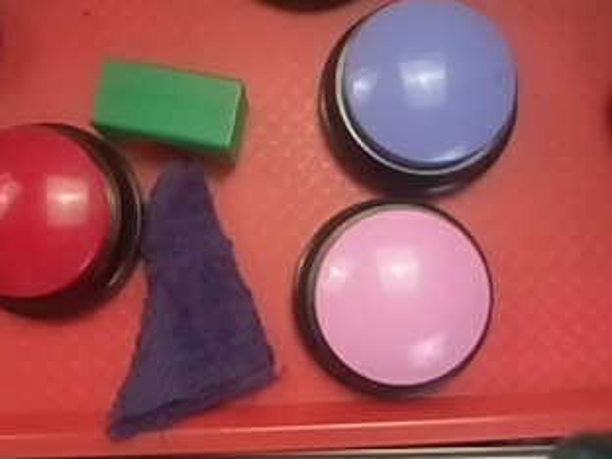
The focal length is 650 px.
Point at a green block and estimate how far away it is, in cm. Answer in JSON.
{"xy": [169, 108], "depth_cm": 26.2}
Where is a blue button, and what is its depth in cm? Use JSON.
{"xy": [422, 89], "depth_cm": 26.3}
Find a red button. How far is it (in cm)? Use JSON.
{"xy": [40, 216], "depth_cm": 25.7}
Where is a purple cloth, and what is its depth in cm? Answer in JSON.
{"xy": [189, 308], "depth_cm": 27.7}
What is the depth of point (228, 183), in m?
0.290
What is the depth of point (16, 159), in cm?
25.8
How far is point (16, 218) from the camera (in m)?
0.257
